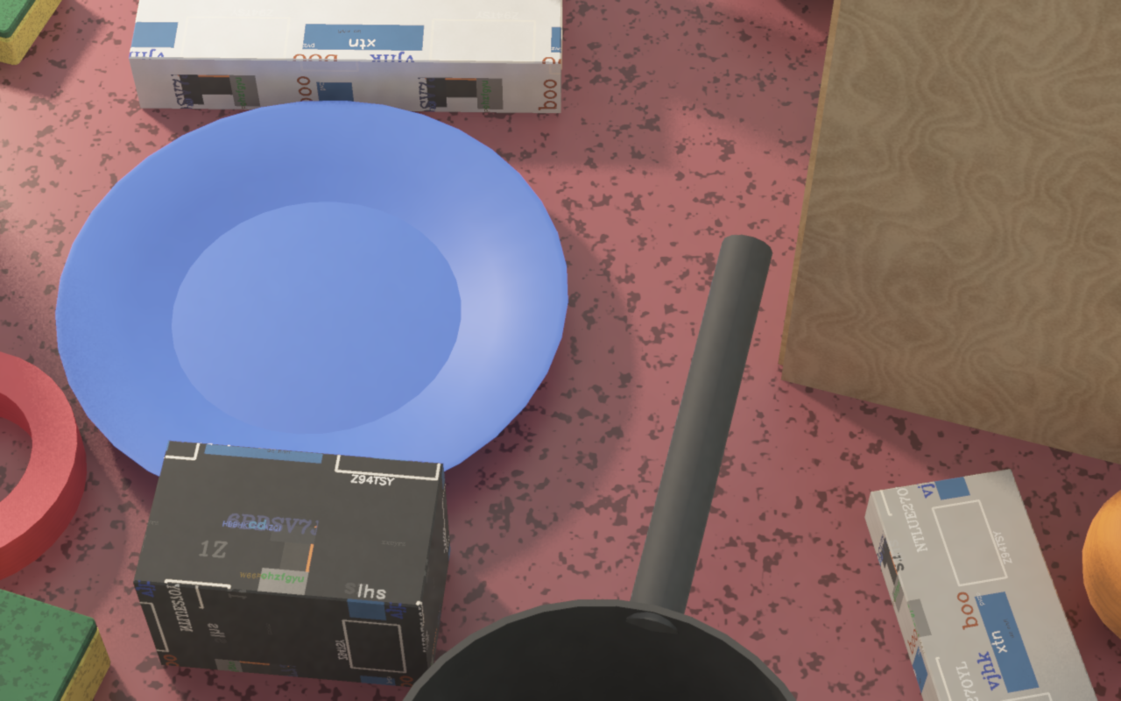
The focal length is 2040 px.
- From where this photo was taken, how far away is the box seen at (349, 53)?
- 40.6 in
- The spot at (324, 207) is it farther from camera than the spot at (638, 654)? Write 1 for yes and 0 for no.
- 1
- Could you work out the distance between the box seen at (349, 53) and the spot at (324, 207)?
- 3.2 in
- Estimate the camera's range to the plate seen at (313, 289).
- 38.8 in
